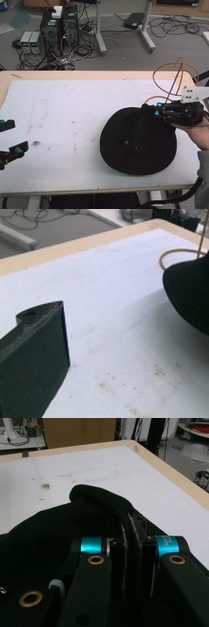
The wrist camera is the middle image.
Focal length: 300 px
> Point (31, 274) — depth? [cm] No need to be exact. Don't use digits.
Fifty-seven centimetres
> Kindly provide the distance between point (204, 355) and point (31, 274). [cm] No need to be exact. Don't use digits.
Thirty-four centimetres
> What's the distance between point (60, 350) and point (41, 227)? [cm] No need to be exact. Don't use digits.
Two hundred forty-four centimetres
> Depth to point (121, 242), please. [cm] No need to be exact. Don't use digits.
Seventy-two centimetres
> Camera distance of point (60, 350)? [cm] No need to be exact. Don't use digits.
Nine centimetres
